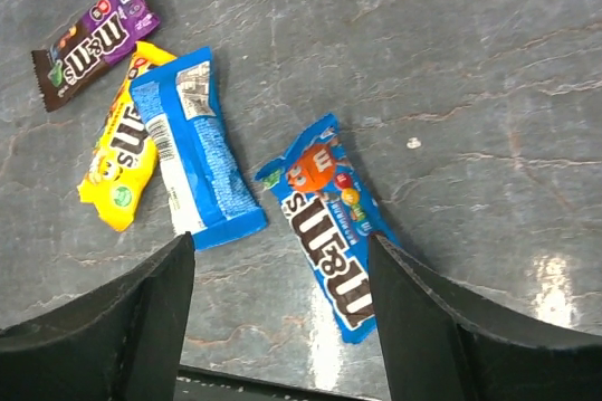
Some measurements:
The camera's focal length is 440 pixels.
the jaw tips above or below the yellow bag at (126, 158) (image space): below
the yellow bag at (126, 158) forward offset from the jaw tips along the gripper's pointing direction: 5.6 inches
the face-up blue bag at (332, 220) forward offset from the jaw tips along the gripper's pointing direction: 2.4 inches
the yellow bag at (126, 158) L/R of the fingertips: left
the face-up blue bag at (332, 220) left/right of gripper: right
